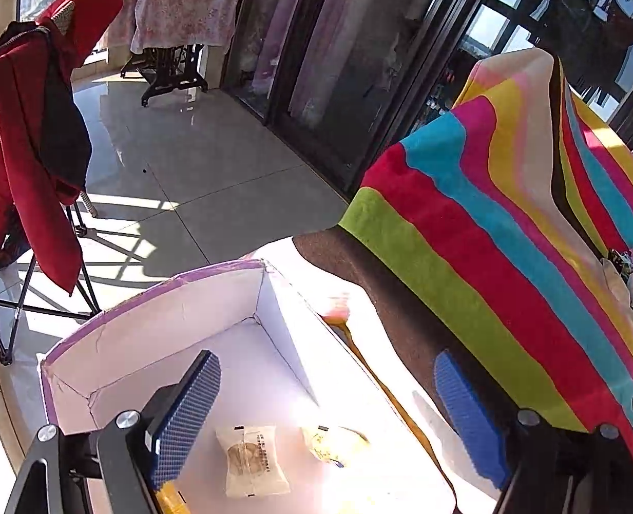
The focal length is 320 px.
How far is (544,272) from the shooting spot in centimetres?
23.2

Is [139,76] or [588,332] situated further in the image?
[139,76]

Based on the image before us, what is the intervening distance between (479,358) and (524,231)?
6.98 inches

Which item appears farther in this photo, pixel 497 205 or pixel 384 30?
pixel 384 30

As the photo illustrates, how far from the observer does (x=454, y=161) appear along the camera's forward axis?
0.882 ft

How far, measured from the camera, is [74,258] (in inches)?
15.70

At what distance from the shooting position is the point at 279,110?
145.1cm

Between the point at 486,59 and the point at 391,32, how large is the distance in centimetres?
97.0

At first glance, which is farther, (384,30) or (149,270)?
(384,30)

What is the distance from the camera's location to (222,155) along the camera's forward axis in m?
1.279

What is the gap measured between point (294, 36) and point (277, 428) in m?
1.402

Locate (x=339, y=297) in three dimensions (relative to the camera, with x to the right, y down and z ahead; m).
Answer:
(0.017, 0.030, 0.236)

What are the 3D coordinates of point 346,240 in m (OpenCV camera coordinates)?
(0.018, -0.010, 0.184)

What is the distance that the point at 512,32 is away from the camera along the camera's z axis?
0.682 meters

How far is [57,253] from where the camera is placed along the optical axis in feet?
1.155

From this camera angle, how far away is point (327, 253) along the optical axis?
20.2 cm

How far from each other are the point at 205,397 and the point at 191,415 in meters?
0.011

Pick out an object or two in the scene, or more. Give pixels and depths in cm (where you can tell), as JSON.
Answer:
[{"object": "yellow packet", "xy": [177, 507]}, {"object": "white box", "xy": [166, 324], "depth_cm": 28.5}, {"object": "yellowish pack", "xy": [333, 442], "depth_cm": 29.5}, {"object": "pale round biscuit pack", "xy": [252, 460], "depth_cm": 26.5}]
